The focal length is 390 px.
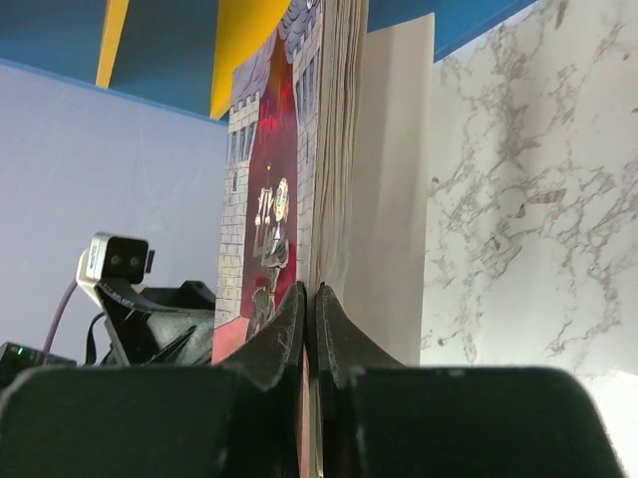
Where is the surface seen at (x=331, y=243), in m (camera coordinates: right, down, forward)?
(0.005, 0.001, 0.141)

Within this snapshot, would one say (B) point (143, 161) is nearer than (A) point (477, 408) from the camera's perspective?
No

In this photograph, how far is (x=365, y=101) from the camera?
0.495 feet

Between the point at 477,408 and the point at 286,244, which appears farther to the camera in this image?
the point at 286,244

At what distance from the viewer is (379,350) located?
0.09 m

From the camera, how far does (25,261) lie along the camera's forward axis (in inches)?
21.74

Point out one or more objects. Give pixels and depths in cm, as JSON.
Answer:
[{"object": "pink-red book", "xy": [273, 179], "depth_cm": 17.7}]

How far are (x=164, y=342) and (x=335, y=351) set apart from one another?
0.21 metres

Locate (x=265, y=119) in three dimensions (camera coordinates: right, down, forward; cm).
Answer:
(-2.5, -5.8, 18.8)

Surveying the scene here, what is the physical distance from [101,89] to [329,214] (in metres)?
0.43

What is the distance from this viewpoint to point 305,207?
143 mm

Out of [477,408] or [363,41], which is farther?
[363,41]

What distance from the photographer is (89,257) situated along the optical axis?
32.2cm

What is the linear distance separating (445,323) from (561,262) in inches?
4.31

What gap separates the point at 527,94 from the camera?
0.977ft

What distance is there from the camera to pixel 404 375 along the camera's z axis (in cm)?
3.4

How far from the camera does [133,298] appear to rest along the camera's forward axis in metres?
0.28

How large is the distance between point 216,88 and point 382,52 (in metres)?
0.41
